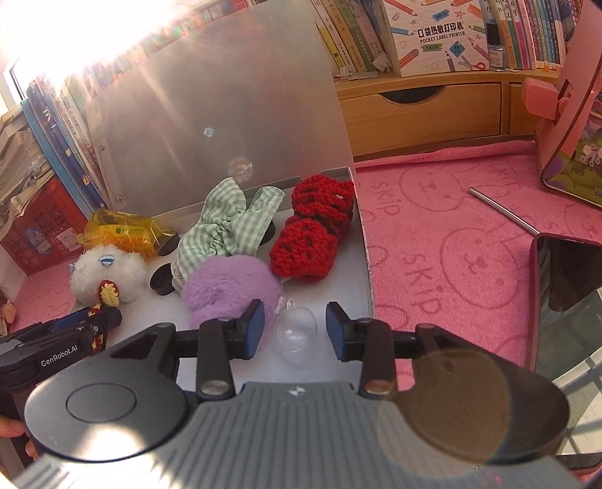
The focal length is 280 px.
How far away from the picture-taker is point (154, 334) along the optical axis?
79 mm

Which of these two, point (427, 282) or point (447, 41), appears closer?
point (427, 282)

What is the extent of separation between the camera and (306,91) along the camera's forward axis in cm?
24.1

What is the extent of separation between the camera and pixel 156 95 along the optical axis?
263mm

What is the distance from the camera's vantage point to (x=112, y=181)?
308 mm

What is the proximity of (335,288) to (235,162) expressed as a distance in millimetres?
176

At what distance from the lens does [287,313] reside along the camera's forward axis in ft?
0.604

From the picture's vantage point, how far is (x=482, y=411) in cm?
4.1

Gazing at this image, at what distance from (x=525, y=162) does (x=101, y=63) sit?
20.87 inches

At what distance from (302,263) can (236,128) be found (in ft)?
0.563

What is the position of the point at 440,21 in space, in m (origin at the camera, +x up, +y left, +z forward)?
(0.229, -0.148, 0.198)

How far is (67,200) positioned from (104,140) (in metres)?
0.136

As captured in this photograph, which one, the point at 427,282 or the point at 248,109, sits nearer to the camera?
the point at 427,282

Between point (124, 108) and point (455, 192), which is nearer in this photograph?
point (455, 192)

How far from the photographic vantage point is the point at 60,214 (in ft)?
1.112

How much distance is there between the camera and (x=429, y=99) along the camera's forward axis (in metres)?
0.255

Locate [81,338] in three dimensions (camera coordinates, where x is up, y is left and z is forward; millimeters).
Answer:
(-73, 160, 151)
